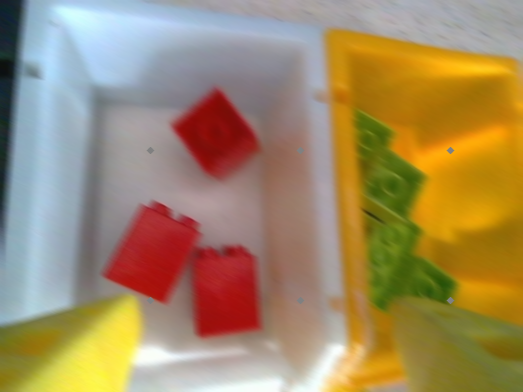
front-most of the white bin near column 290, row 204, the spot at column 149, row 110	the white bin near column 290, row 204
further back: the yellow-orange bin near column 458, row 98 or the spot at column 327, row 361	the yellow-orange bin near column 458, row 98
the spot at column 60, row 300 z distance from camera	0.125 metres
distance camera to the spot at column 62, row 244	0.127 metres
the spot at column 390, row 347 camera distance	0.170 metres
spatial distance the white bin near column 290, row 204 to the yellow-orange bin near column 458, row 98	0.132 metres
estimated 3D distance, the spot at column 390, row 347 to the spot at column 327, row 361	0.061 metres
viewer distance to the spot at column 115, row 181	0.184 metres
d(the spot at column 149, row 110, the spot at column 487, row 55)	0.196 metres
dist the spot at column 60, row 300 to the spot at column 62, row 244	0.022 metres
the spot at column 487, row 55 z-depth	0.172 metres
